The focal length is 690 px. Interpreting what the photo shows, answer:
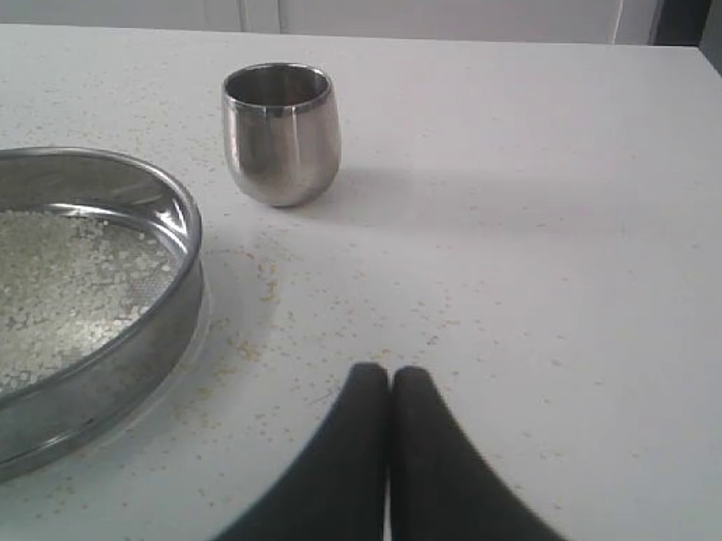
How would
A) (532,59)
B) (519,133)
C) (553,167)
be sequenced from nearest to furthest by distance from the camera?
1. (553,167)
2. (519,133)
3. (532,59)

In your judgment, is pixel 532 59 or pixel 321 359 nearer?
pixel 321 359

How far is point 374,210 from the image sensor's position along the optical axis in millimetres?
447

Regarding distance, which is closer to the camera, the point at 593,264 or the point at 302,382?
the point at 302,382

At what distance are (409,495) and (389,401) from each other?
0.022 metres

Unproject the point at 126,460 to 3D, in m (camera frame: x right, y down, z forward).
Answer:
(-0.099, 0.081, 0.305)

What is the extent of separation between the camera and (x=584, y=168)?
0.481 m

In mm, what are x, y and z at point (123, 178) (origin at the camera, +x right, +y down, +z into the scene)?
(-141, -55, 418)

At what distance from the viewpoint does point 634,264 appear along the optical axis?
1.303ft

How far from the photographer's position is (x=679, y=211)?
43.8 centimetres

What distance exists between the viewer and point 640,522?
0.275 meters

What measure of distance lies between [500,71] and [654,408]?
385 millimetres

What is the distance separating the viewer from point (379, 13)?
1.026 meters

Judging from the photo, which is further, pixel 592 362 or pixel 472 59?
pixel 472 59

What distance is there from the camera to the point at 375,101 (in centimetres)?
57.4

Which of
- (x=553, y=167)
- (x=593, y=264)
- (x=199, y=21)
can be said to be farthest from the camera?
(x=199, y=21)

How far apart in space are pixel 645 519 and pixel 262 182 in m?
0.276

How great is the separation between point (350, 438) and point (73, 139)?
50.3cm

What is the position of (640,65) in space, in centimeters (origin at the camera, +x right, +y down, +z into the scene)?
(25.8, -19.0, 62.1)

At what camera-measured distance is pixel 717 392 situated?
0.323 metres

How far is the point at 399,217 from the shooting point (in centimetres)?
43.9

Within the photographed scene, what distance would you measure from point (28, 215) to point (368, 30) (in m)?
0.728

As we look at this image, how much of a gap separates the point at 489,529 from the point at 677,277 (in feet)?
1.174
